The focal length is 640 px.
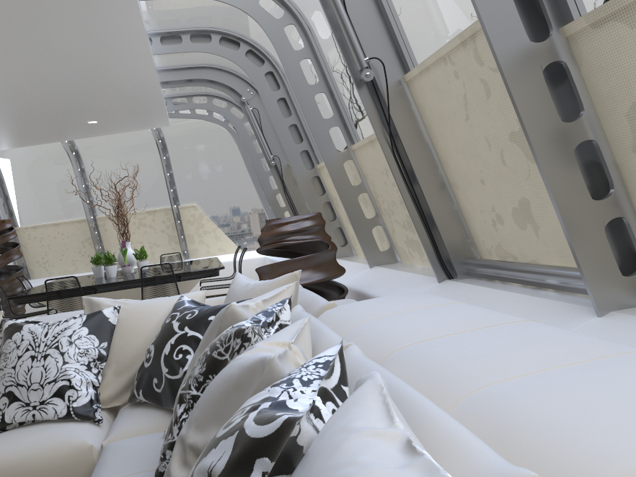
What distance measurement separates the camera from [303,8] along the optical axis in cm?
497

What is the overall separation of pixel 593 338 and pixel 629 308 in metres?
0.95

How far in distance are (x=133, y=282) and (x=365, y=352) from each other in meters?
6.08

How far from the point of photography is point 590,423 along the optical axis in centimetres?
95

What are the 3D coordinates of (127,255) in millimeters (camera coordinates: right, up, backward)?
(-2634, -234, -8840)

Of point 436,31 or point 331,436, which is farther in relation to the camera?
point 436,31

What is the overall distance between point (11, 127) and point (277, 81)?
4.01 metres

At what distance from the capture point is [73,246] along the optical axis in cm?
1186

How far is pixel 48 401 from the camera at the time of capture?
105 inches

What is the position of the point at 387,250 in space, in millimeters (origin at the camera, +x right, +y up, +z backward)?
(578, -99, -5312)

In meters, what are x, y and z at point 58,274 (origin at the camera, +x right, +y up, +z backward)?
(-4.88, -0.67, -12.05)

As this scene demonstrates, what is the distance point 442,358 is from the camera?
1461mm

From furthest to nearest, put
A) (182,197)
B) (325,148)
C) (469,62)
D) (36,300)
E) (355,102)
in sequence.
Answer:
(182,197) → (36,300) → (325,148) → (355,102) → (469,62)

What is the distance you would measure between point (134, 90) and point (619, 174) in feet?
20.1

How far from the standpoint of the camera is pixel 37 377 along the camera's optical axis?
107 inches

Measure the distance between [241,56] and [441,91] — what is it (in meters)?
3.82

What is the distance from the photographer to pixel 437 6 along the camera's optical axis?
3053 millimetres

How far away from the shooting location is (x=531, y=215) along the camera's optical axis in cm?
293

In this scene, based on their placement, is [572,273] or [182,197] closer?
[572,273]

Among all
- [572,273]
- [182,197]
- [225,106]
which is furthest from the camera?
[182,197]

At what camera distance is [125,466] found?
207 cm

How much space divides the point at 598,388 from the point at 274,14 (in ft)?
16.5

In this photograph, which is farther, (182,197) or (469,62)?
(182,197)
